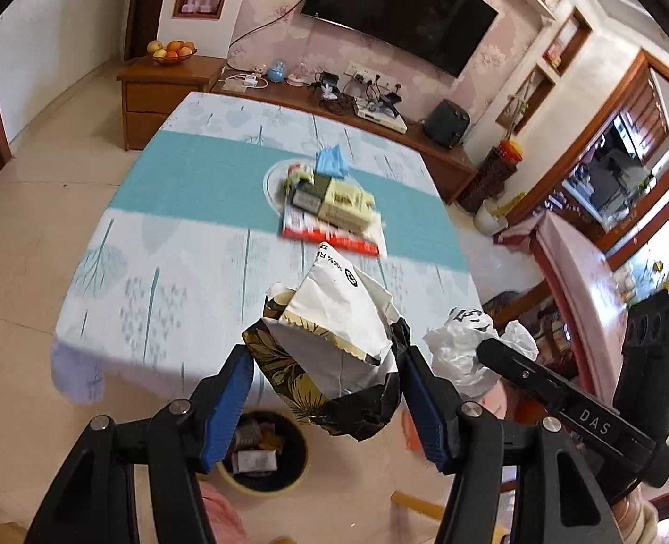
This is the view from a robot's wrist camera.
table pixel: 144,222
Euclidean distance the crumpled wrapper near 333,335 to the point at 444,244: 53.7 centimetres
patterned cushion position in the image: patterned cushion not visible
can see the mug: false
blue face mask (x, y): 330,159
